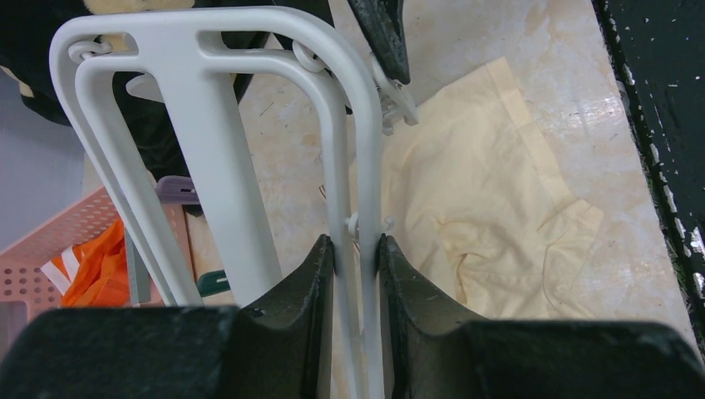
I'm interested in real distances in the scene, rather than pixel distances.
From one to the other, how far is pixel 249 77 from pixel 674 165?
0.421 meters

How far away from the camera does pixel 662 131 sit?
255 mm

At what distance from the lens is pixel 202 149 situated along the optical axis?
0.136 m

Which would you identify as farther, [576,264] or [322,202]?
[322,202]

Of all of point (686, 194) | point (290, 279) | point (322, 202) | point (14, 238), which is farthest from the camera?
point (14, 238)

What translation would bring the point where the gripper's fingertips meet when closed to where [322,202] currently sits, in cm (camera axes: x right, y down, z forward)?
(-3.7, -1.6, 22.1)

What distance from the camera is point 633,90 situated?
267mm

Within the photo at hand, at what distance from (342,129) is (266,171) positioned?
308 mm

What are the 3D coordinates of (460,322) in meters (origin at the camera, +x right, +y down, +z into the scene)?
(0.019, 0.023, 0.068)

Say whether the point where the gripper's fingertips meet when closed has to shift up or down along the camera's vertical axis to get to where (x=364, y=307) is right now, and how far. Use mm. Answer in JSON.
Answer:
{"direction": "down", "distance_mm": 27}

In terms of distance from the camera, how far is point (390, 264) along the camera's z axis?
0.361ft

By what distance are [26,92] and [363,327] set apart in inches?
19.85

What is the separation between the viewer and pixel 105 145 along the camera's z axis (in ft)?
0.493

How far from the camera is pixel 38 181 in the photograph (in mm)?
549

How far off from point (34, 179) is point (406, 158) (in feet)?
1.910

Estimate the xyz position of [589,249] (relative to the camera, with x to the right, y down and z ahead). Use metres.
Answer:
(0.171, 0.037, 0.264)

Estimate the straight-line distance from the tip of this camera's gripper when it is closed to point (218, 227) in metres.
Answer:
0.064

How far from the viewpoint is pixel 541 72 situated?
0.298 metres

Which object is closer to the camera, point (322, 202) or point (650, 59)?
point (650, 59)

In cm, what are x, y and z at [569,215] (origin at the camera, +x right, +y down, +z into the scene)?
(15.9, 1.2, 27.0)

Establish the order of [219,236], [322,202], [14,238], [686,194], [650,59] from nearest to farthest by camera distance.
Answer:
[219,236] → [686,194] → [650,59] → [322,202] → [14,238]

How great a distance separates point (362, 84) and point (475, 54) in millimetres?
263

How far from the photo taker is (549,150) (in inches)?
11.19

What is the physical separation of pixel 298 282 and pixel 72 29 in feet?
0.382

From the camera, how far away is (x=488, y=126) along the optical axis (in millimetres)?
308

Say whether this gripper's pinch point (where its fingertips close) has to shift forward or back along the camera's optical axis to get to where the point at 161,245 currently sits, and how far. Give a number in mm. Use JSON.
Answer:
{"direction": "forward", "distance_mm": 30}

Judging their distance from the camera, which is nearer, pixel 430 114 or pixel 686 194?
pixel 686 194
